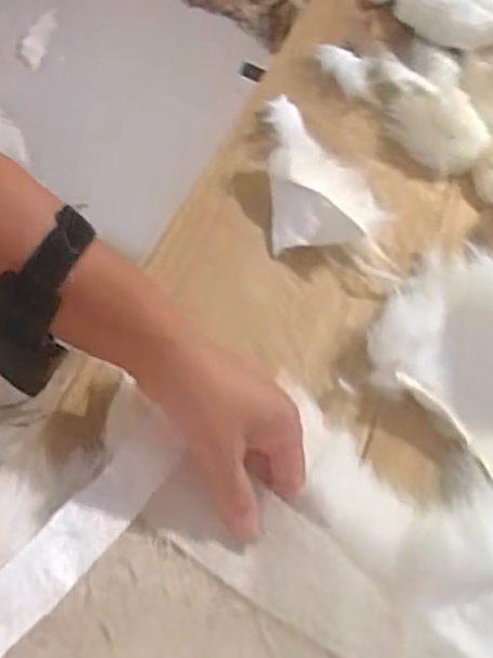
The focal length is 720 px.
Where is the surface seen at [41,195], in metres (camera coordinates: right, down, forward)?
(-0.113, -0.074, 0.383)

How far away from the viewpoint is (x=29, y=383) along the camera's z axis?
0.43 m

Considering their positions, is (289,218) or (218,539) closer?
(218,539)

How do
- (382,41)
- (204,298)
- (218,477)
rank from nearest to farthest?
(218,477) < (204,298) < (382,41)

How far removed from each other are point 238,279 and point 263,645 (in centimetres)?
24.1

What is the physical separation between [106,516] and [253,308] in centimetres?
18.8

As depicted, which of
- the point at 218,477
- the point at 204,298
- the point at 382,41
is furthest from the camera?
the point at 382,41

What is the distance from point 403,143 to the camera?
65.9 cm

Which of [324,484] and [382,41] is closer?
[324,484]

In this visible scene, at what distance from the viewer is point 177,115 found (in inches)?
86.91

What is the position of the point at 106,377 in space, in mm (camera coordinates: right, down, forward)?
(-91, 29, 469)

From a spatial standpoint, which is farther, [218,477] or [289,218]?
[289,218]

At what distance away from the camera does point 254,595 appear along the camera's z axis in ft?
1.42

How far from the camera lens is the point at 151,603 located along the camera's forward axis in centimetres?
41.5

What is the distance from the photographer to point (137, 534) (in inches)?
16.52

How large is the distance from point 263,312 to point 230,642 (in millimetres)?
216

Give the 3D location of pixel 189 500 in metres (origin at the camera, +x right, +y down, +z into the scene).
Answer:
(-0.034, 0.094, 0.430)

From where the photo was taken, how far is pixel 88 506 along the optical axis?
418 millimetres

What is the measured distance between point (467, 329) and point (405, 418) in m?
0.07

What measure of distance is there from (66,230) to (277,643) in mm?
251

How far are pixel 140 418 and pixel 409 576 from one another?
18.0 centimetres

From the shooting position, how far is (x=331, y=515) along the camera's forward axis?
0.46 m

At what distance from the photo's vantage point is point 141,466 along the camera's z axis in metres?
0.43
